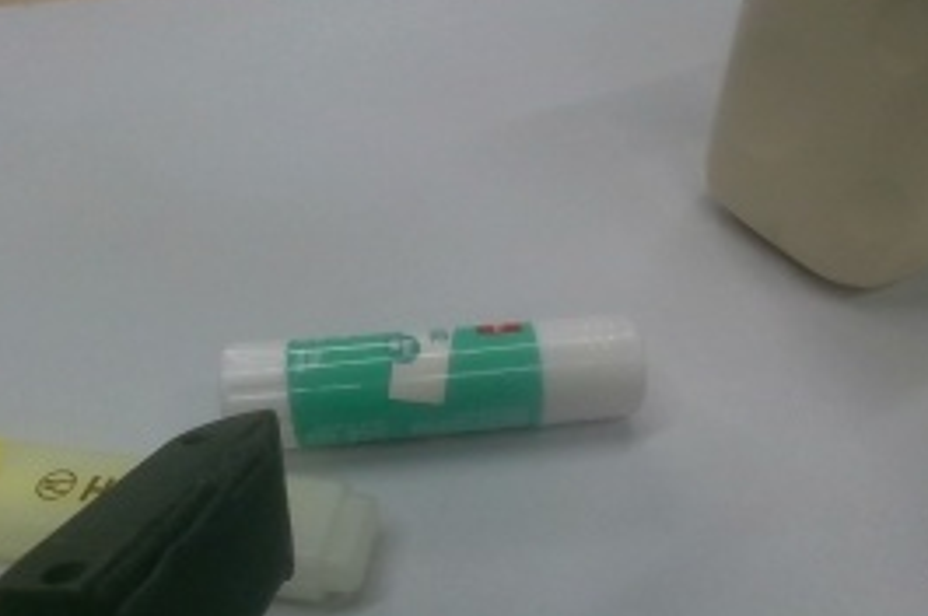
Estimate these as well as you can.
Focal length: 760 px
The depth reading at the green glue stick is 17.2 centimeters.
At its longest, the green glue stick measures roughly 9.5 centimeters.
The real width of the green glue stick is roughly 2.4 centimeters.
